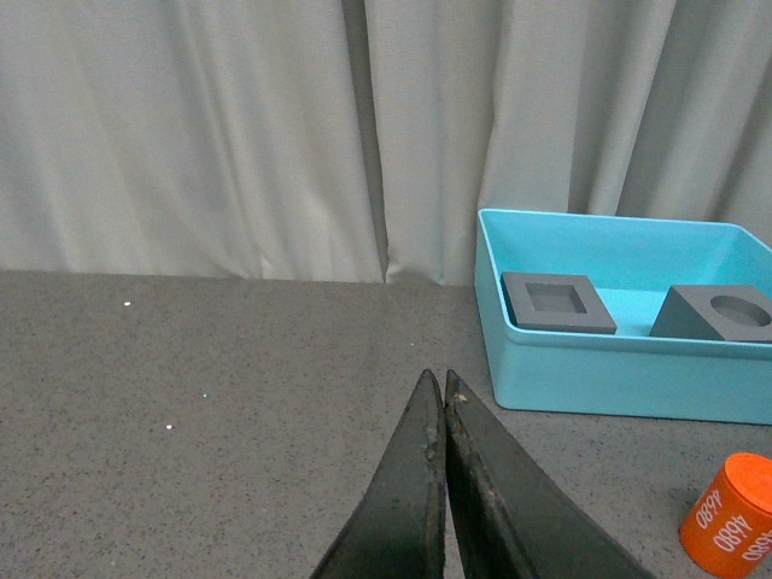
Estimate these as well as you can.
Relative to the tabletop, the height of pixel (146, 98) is 9 inches.
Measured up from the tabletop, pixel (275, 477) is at 0 inches.
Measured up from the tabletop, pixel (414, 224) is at 4 inches.
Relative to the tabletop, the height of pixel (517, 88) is 10 inches.
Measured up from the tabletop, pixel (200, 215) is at 3 inches.
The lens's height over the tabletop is 13 inches.
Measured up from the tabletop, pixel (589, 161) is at 6 inches.
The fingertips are 11 inches off the tabletop.
